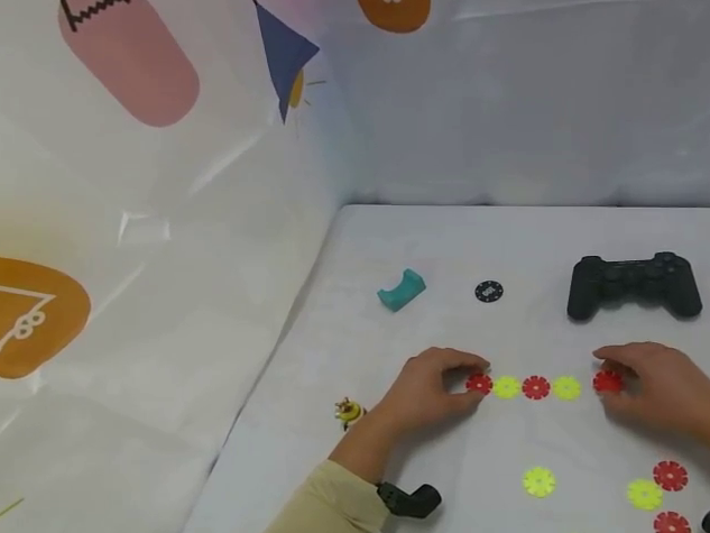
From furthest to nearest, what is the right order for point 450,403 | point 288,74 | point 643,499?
point 288,74, point 450,403, point 643,499

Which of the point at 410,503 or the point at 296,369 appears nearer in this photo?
the point at 410,503

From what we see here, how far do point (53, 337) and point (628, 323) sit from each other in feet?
1.941

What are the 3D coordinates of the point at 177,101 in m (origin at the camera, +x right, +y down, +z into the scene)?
(-0.157, -0.164, 0.518)

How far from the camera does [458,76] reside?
633mm

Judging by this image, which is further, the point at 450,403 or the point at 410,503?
the point at 450,403

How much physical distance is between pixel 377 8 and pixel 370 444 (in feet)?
1.747

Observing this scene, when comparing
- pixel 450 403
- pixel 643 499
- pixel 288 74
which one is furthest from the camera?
pixel 288 74

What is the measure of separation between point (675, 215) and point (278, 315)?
57.3cm

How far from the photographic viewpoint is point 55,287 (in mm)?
473

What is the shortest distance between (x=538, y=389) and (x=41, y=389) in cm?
47.9

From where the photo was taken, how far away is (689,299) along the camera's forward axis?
54.9 cm

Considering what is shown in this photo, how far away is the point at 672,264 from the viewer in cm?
56.5

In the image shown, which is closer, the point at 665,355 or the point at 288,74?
the point at 665,355

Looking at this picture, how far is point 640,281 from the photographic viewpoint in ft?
1.829

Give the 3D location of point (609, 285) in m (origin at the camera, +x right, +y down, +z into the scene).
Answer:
(0.304, 0.024, 0.577)

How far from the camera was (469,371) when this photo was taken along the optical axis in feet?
1.931

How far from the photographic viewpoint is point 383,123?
74.3 centimetres

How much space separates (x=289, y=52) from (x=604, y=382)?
555mm

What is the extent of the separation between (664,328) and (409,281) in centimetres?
33.3

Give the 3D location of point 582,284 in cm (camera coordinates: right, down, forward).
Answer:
(27.8, 2.3, 59.7)

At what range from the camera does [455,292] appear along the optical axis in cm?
69.4

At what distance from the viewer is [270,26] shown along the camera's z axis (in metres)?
0.617
